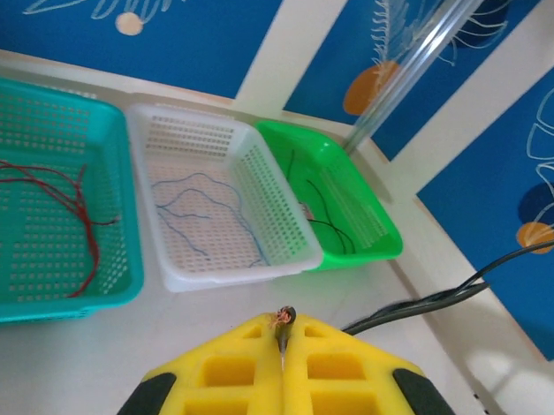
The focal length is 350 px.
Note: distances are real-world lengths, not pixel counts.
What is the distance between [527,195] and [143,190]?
695mm

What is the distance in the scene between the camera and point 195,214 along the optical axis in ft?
2.03

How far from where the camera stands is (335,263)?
607 mm

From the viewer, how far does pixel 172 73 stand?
0.61 m

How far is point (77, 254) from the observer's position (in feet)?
1.54

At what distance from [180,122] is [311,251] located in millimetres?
334

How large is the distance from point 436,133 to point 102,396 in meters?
0.80

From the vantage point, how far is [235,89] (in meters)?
0.70

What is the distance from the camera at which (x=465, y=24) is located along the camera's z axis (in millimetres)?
753

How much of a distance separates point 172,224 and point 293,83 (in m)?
0.40

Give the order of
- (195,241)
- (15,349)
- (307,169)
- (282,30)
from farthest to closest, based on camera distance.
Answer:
1. (307,169)
2. (282,30)
3. (195,241)
4. (15,349)

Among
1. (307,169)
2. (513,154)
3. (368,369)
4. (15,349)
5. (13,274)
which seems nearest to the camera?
(368,369)

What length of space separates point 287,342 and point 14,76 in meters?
0.63

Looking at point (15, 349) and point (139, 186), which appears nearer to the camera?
point (15, 349)

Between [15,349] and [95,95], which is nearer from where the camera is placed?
[15,349]

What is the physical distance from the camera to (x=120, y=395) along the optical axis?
391 millimetres

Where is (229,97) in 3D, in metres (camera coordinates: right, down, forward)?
(-0.097, -0.224, 0.706)

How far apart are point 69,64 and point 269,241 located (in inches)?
16.95

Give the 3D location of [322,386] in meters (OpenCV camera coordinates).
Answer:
(0.008, 0.031, 0.060)

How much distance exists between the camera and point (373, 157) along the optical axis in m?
0.94

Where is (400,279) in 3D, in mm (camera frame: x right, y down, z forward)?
(287, 167, 805)

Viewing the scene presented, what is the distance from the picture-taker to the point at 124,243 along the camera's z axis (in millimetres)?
415

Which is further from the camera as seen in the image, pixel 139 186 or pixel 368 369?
pixel 139 186
